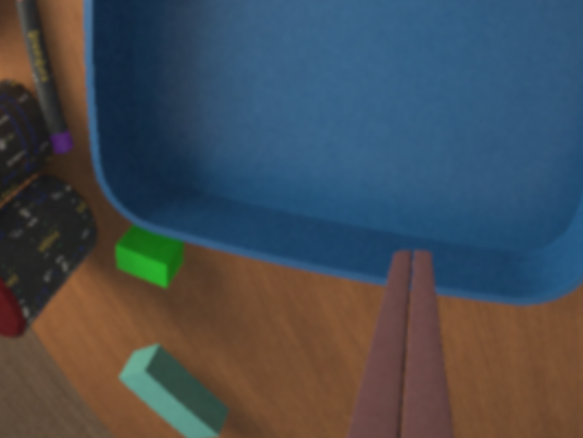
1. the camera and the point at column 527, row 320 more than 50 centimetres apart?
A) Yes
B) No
B
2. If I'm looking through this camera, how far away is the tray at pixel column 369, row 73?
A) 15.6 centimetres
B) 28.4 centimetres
B
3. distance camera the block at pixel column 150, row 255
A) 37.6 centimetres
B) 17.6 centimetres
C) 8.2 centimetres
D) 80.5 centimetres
A
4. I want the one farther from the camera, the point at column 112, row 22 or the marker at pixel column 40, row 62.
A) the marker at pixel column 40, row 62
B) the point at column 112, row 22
A
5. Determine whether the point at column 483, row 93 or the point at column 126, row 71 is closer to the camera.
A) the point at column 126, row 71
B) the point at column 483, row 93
B
